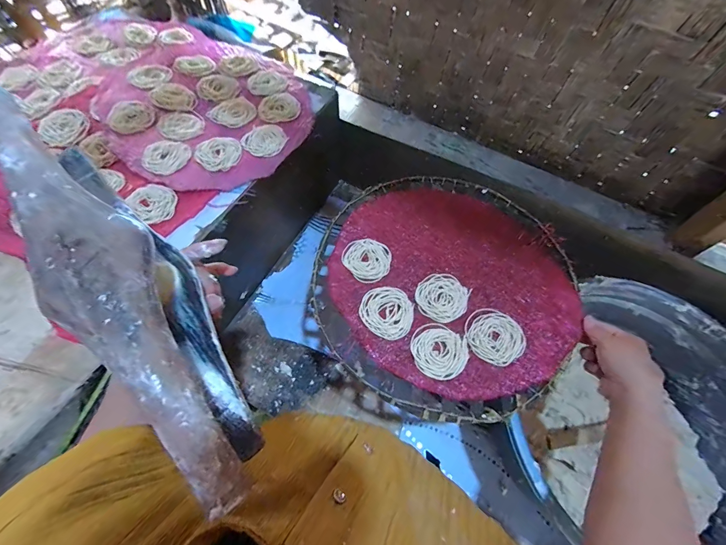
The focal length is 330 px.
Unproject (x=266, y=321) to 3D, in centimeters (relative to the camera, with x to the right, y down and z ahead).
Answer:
(-19.7, 9.9, 67.0)

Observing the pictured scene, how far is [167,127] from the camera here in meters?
0.56

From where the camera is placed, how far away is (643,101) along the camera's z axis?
0.57 meters

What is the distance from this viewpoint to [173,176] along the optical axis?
1.673 ft

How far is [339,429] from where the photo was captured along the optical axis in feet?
1.12

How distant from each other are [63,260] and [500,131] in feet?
2.67

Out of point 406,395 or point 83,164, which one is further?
point 406,395

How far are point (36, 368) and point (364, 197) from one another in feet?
4.12

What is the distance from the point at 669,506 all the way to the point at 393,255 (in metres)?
0.39

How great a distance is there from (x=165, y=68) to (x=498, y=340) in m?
0.76

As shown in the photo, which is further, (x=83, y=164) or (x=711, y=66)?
(x=711, y=66)

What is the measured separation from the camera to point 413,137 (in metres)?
0.81

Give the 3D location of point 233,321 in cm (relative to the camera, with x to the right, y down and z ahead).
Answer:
(-26.1, 9.9, 66.6)

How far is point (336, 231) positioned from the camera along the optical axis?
20.92 inches

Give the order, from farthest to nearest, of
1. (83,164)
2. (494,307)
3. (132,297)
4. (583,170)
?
(583,170)
(494,307)
(83,164)
(132,297)

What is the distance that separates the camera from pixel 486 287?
1.615ft

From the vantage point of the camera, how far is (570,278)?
19.48 inches

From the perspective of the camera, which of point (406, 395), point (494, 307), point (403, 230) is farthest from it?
point (403, 230)

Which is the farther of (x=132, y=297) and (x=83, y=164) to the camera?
(x=83, y=164)

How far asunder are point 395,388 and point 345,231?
0.25 meters

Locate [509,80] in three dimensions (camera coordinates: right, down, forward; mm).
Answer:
(292, -382, 656)

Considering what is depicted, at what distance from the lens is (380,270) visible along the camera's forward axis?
0.50 meters

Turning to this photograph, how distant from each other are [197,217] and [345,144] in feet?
1.21
